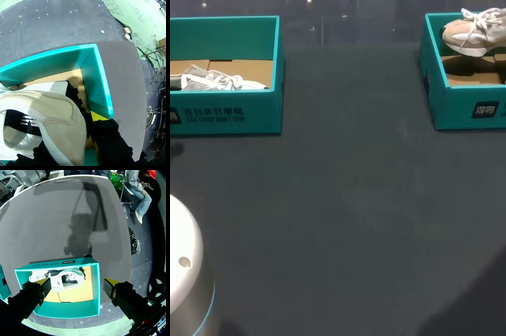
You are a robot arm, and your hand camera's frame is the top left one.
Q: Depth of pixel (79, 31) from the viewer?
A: 1.080 m
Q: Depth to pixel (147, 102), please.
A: 1.286 m
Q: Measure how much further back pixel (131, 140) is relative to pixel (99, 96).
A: 0.145 m
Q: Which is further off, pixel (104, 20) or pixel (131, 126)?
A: pixel (104, 20)
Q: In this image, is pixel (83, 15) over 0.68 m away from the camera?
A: yep
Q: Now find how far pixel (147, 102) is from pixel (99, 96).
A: 1.714 m
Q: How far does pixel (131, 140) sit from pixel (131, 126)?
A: 0.094 m
